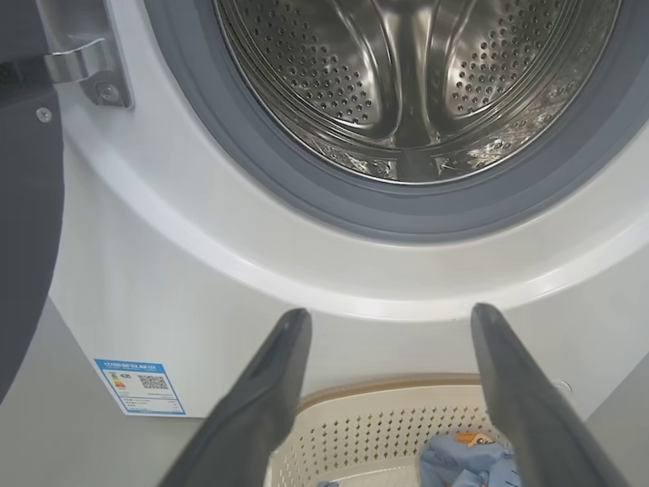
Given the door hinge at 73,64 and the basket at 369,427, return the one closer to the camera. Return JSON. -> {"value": "door hinge"}
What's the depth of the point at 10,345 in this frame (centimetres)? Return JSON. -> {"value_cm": 23.7}
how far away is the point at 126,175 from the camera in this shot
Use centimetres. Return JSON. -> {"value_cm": 29.2}
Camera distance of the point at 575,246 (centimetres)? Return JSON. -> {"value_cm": 30.9}
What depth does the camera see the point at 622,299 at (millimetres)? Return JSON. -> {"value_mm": 326}
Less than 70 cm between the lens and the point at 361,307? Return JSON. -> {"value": true}
